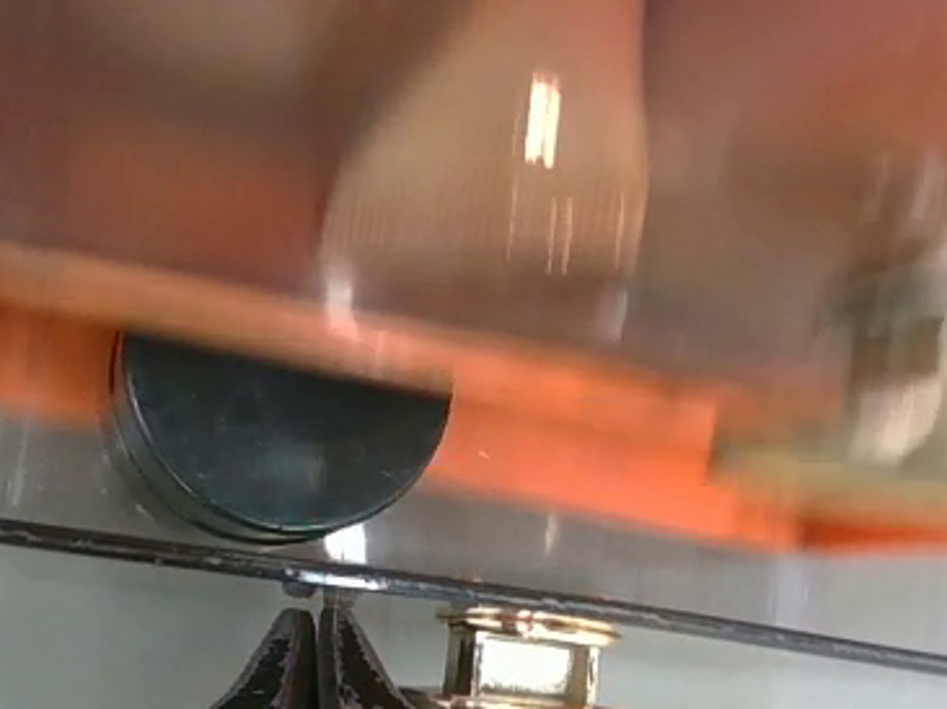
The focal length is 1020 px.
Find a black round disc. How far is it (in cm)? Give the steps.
Location: (254, 448)
Edge pixels: (250, 539), (285, 369)
Apparent size = sqrt((285 - 250)^2 + (539 - 369)^2) = 174 px
Physical size: about 2.3 cm
Depth = focal length * physical size / apparent size = 1020 * 2.3 / 174 = 13.5 cm
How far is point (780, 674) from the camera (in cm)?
20.3
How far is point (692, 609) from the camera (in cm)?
19.8
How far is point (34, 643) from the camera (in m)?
0.160
